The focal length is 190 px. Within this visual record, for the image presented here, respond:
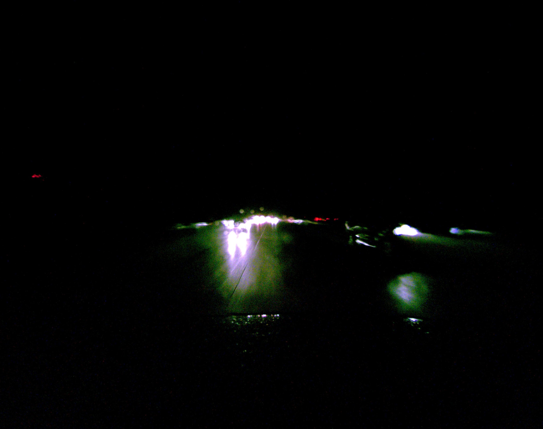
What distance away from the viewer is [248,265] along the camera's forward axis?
1160 mm

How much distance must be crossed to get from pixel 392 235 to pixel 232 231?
782 inches

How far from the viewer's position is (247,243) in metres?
12.8

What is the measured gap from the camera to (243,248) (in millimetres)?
10803

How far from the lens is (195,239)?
16655mm

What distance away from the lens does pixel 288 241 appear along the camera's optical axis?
1347cm

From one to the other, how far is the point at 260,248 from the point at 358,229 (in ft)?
17.0

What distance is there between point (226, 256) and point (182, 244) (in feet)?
21.6

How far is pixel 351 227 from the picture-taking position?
9.80 metres

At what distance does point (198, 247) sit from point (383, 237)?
33.9 feet

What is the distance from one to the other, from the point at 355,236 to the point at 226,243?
8387 millimetres

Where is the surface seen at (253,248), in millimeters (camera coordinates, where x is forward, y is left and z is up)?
(10791, 1088, -1784)

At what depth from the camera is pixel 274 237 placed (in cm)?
1675

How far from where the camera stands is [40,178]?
16542 mm

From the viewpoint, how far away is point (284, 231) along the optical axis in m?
23.0

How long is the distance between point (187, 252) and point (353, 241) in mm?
8557

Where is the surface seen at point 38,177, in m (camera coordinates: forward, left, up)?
(17.33, 21.26, 3.55)

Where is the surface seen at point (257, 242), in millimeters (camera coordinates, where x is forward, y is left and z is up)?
(13347, 1067, -1816)
